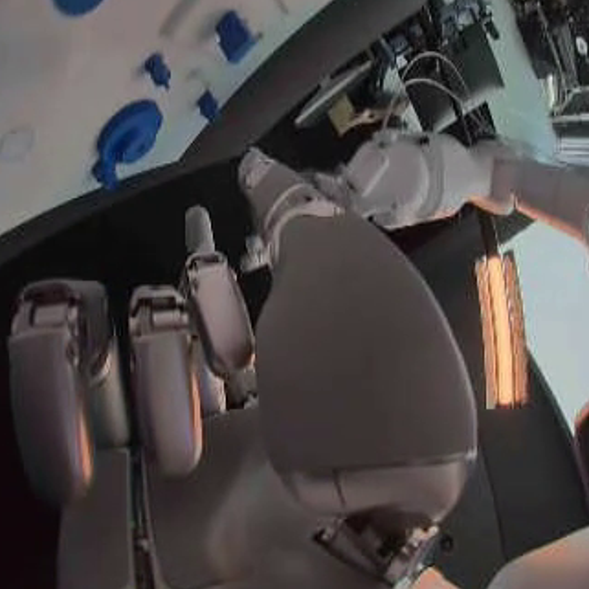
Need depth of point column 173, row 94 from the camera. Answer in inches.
6.8 in
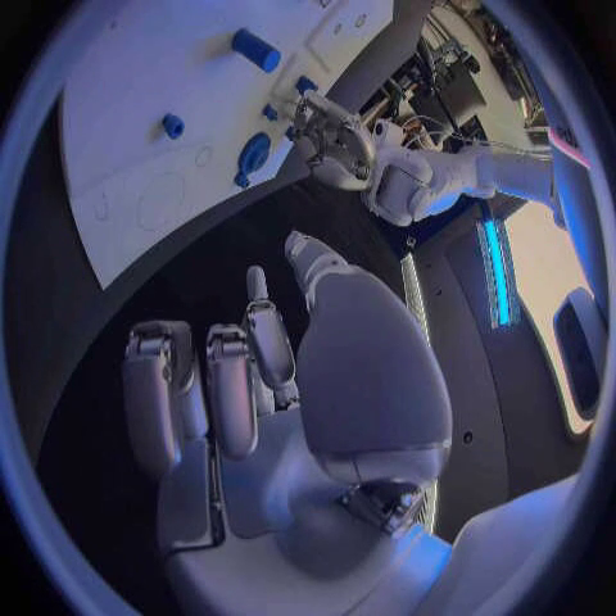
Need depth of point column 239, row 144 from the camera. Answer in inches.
7.3 in
